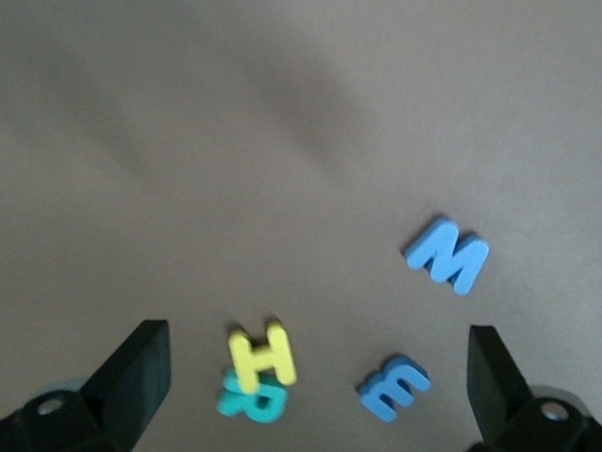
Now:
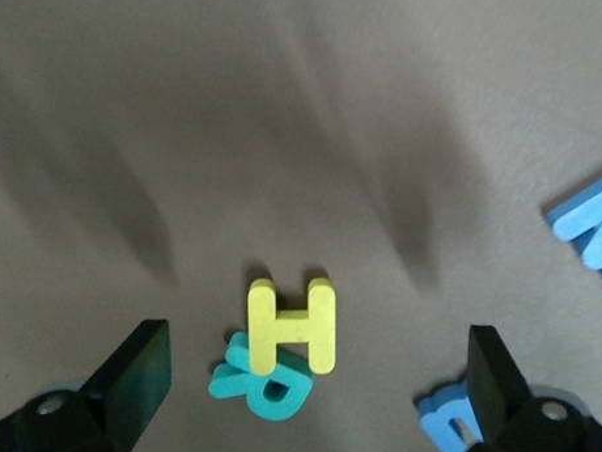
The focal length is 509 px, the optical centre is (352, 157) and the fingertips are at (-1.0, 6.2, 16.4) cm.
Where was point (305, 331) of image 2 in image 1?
[271, 359]
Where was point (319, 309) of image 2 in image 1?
[277, 342]
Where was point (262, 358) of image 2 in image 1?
[247, 382]
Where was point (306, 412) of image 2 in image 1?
[287, 412]
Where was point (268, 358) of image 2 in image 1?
[252, 381]
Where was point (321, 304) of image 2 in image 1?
[277, 339]
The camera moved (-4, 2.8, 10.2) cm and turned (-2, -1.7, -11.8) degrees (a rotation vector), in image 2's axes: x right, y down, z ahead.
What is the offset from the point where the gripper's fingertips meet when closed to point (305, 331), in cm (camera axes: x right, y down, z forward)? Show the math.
In image 1: (271, 359)
Lens distortion: small
With the camera's turn undone = (271, 359) rotated by (2, 1.7, 11.8) degrees = (250, 319)
Disparity in x = 250 − 305 = -55 px
Pixels from centre = 250 − 352 = -102 px
Depth = (focal length × move right − pixels from centre × move ahead) ÷ disparity = (509 × (-4) − (-102) × 10.2) ÷ (-55) = (-2036 − (-1040.4)) ÷ (-55) = -995.6 ÷ (-55) = 18.1 cm
Right of the camera = (x − centre x) × depth ÷ focal length = (305 − 352) × 18.1 ÷ 509 = -1.7 cm
Down from the camera = (y − centre y) × depth ÷ focal length = (331 − 157) × 18.1 ÷ 509 = 6.2 cm
Offset = (right, down, depth) − fingertips = (-1.7, 6.2, 18.1) − (-1.0, 6.2, 16.4) = (-0.7, 0.0, 1.7) cm
If I closed now, would that point be between the fingertips? no
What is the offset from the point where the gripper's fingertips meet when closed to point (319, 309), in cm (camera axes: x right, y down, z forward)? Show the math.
In image 1: (277, 342)
Lens distortion: small
With the camera's turn undone = (277, 342) rotated by (2, 1.7, 11.8) degrees = (259, 304)
Disparity in x = 259 − 319 = -60 px
Pixels from centre = 259 − 352 = -93 px
Depth = (focal length × move right − pixels from centre × move ahead) ÷ disparity = (509 × (-4) − (-93) × 10.2) ÷ (-60) = (-2036 − (-948.6)) ÷ (-60) = -1087.4 ÷ (-60) = 18.1 cm
Right of the camera = (x − centre x) × depth ÷ focal length = (319 − 352) × 18.1 ÷ 509 = -1.2 cm
Down from the camera = (y − centre y) × depth ÷ focal length = (309 − 157) × 18.1 ÷ 509 = 5.4 cm
Offset = (right, down, depth) − fingertips = (-1.2, 5.4, 18.1) − (-1.0, 6.2, 16.4) = (-0.2, -0.8, 1.7) cm
If I closed now, would that point be between the fingertips? no
